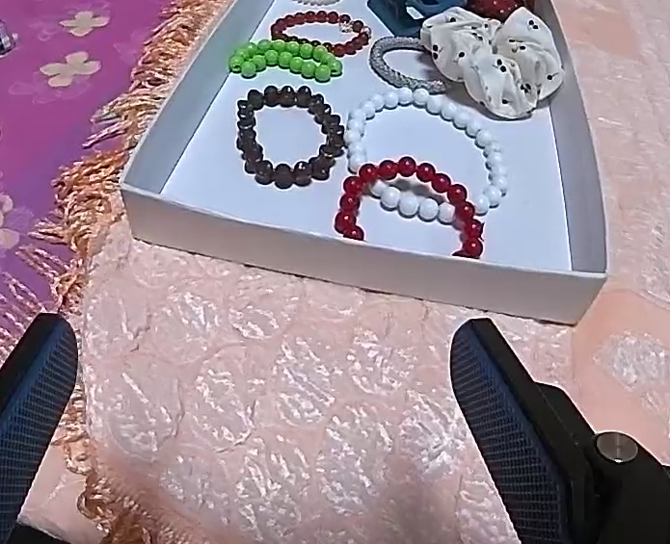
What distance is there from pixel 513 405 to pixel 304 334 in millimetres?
148

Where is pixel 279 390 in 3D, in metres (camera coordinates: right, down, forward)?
(-0.020, 0.044, 0.218)

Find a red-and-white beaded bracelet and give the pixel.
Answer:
(410,207)

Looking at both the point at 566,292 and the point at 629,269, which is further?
the point at 629,269

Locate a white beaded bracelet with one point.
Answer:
(428, 138)

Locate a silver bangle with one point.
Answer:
(400,62)

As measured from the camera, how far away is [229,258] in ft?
0.828

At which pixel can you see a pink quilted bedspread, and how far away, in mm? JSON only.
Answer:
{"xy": [364, 417], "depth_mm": 215}

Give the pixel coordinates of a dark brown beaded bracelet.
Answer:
[288, 138]

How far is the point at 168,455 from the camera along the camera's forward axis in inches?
7.59

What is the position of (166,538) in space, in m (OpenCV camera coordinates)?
(-0.053, 0.091, 0.179)

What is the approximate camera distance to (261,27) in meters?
0.383

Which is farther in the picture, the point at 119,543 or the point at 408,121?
the point at 408,121

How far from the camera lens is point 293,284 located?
9.83 inches

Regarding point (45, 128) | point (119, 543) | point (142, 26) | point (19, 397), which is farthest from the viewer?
point (142, 26)

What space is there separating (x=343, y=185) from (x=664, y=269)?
0.173m

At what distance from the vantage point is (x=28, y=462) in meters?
0.083

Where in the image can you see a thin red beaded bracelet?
(317,26)

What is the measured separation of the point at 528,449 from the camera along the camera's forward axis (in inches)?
3.37

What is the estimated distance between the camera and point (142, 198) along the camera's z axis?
0.768 ft

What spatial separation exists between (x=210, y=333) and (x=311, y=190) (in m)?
0.092

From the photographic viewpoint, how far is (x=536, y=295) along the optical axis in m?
0.236

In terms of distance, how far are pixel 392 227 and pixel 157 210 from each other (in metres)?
0.107
